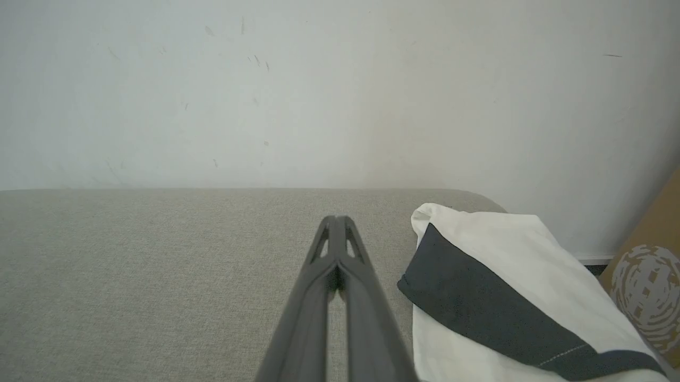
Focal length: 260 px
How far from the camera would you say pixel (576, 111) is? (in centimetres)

about 51.6 cm

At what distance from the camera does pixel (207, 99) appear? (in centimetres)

about 53.4 cm

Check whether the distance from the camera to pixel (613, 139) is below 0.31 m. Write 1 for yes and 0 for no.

0

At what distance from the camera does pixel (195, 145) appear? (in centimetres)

about 58.7 cm

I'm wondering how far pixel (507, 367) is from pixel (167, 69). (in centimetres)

about 67.4 cm

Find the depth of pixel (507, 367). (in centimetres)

about 20.1 cm

